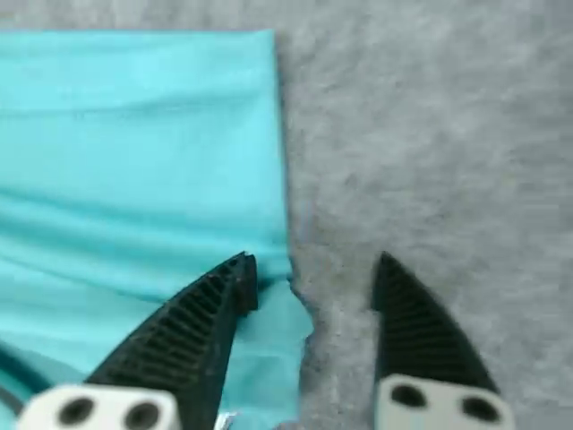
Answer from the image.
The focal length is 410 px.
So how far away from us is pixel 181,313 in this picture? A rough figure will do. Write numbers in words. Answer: One hundred one millimetres
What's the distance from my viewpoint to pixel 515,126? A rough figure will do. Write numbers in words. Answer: One hundred twenty-seven millimetres
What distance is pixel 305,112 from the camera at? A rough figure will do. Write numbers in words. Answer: One hundred twenty-seven millimetres
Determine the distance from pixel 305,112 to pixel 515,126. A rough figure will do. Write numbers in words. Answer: Sixty-five millimetres
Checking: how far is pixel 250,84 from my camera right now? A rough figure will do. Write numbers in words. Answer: One hundred twenty-four millimetres
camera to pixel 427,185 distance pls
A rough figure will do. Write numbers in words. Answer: One hundred thirty-four millimetres
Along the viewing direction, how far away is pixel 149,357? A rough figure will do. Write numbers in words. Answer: Eighty-eight millimetres
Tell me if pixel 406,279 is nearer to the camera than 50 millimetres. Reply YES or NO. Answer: NO
